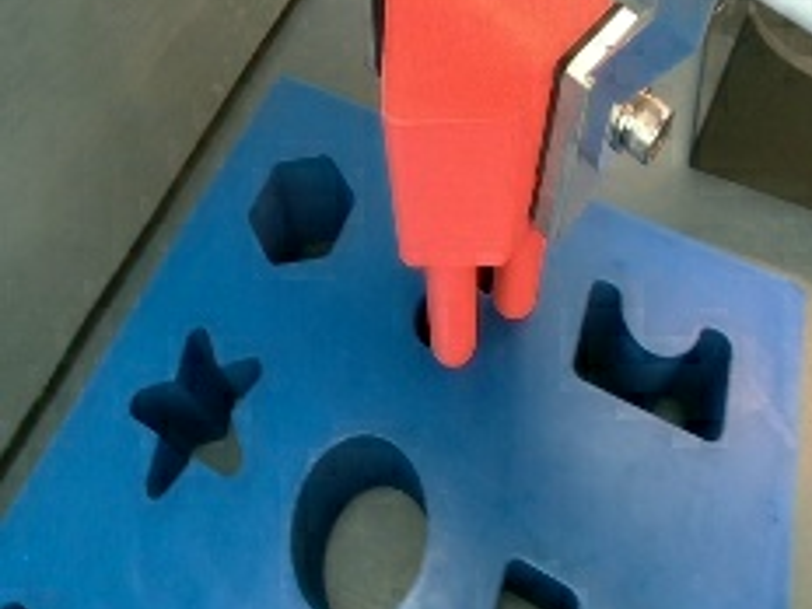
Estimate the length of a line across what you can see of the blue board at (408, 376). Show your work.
Real size ≈ 24.1 cm
Opposite edges: (96, 376), (796, 376)
Apparent size = 796 - 96 = 700 px
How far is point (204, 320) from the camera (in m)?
0.200
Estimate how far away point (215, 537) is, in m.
0.167
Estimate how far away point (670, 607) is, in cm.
15.4
